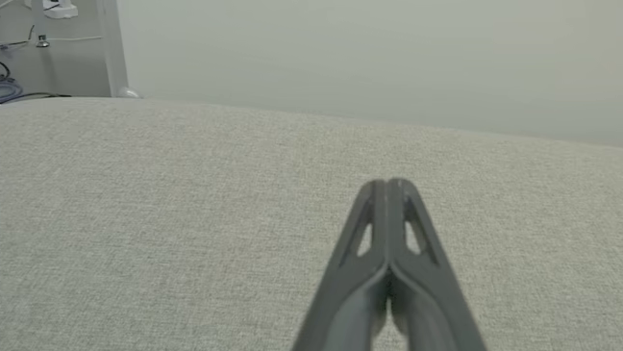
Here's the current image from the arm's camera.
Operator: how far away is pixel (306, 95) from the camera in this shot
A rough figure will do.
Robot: Approx. 72 cm.
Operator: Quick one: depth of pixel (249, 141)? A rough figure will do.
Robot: Approx. 41 cm.
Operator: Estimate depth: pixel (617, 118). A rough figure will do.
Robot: Approx. 66 cm.
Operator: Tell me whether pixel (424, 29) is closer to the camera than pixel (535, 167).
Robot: Nope.
